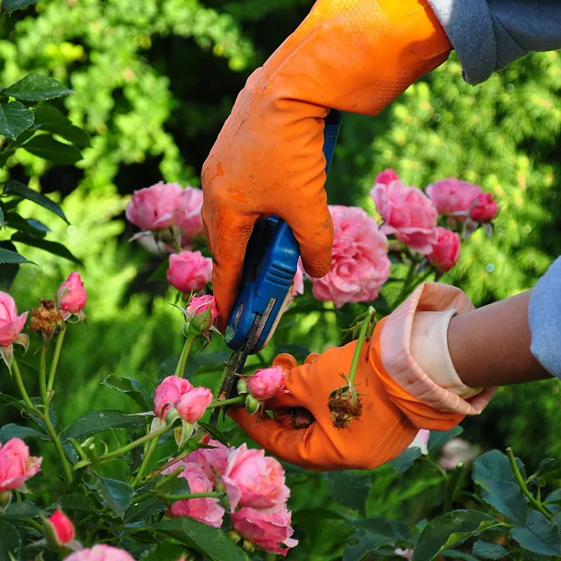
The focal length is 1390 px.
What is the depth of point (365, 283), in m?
1.07
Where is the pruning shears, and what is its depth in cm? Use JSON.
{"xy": [266, 283], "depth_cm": 92.0}
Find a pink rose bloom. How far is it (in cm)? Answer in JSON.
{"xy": [354, 259], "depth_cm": 107.7}
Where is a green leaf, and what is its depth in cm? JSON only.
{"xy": [102, 423], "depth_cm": 83.4}
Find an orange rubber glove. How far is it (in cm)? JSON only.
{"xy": [363, 432], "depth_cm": 91.3}
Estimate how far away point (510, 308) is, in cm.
84.9
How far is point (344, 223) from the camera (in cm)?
108.5
